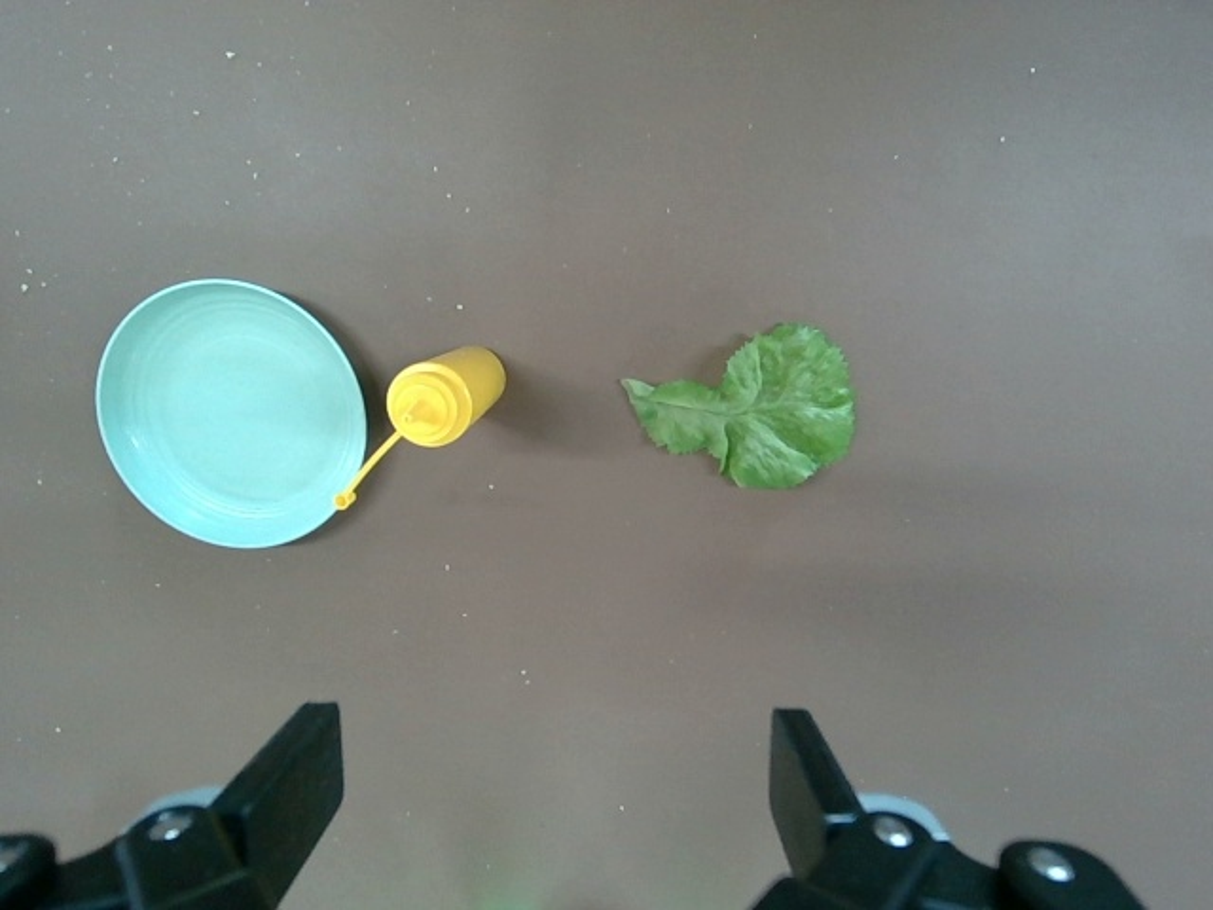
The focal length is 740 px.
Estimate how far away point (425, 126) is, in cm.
50.3
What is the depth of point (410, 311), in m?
0.53
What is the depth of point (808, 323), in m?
0.53
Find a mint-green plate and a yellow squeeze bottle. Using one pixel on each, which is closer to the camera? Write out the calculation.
Mint-green plate: pixel (230, 397), depth ≈ 54.6 cm
Yellow squeeze bottle: pixel (444, 393), depth ≈ 39.7 cm
Comparison: 39.7 < 54.6
Closer: yellow squeeze bottle
